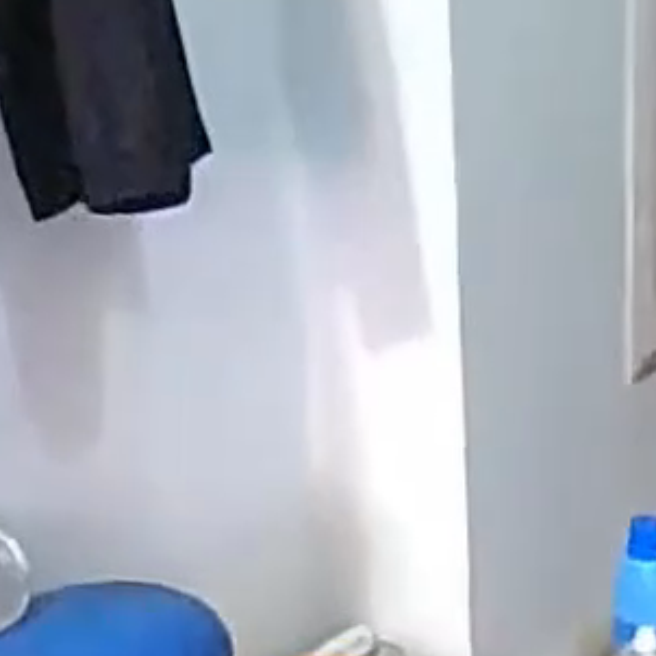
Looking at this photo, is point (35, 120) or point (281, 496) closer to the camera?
point (35, 120)

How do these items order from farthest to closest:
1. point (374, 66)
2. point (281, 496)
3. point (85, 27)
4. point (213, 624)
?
1. point (281, 496)
2. point (374, 66)
3. point (213, 624)
4. point (85, 27)

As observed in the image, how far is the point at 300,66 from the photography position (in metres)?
1.712

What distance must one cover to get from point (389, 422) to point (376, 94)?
1.202 feet

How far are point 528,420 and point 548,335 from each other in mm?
136

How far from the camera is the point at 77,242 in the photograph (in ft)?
5.014

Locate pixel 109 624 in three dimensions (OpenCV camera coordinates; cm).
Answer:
(-20.4, 27.6, 139.2)

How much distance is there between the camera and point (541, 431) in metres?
2.255

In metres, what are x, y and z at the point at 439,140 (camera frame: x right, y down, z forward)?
(0.118, -0.197, 1.638)

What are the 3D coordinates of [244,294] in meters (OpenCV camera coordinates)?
(-0.097, -0.038, 1.757)

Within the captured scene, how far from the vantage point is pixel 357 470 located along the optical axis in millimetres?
1795

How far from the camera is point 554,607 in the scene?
230.0 cm

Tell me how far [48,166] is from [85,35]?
0.394 feet

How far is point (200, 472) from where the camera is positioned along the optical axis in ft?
5.692

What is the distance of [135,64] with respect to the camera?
4.308ft

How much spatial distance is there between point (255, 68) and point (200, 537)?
0.536 metres

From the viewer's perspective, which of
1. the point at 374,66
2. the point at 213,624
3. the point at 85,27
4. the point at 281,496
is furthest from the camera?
the point at 281,496

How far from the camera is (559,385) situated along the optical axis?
7.304ft

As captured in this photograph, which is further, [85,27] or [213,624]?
[213,624]

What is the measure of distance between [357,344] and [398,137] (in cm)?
23.8

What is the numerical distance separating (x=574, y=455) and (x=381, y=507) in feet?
1.827

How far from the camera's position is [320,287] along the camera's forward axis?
175.8cm

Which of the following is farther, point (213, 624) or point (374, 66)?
point (374, 66)
